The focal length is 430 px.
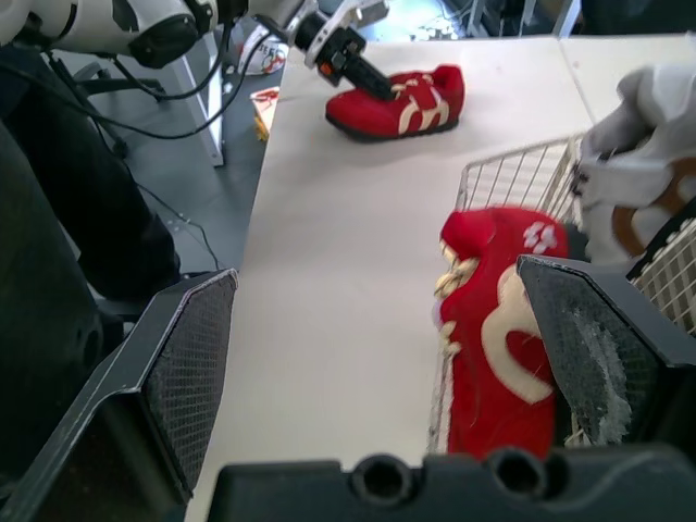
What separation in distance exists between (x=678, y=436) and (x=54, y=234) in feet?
1.223

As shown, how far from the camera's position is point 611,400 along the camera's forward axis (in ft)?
0.229

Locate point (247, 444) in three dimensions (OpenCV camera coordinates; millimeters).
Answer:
(-76, 136, 315)

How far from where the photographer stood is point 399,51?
60.3cm

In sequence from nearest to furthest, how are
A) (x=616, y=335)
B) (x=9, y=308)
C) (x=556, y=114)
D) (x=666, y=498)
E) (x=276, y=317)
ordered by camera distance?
(x=666, y=498)
(x=616, y=335)
(x=9, y=308)
(x=276, y=317)
(x=556, y=114)

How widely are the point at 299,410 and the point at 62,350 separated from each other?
182mm

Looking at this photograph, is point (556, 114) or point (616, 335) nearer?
point (616, 335)

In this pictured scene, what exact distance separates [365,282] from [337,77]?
25.6 cm

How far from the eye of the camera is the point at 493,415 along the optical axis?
0.208 metres

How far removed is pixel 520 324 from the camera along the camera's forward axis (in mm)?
201

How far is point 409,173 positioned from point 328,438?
0.288 metres

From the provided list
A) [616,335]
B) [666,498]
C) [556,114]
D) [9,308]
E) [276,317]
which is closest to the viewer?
[666,498]

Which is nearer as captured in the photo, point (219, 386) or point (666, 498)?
point (666, 498)

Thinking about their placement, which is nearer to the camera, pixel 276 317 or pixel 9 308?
pixel 9 308

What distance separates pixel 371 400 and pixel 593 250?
7.43 inches

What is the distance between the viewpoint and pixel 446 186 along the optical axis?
0.455 meters

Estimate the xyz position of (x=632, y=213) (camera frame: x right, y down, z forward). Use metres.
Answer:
(0.153, -0.026, 0.227)

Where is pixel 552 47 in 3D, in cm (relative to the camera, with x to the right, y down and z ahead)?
(29.0, -30.6, 59.8)

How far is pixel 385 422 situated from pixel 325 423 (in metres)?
0.045

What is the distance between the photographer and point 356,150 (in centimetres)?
49.4

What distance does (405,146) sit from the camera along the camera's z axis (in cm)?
49.4

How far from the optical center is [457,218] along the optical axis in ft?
0.751

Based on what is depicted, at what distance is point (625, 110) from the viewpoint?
233 millimetres
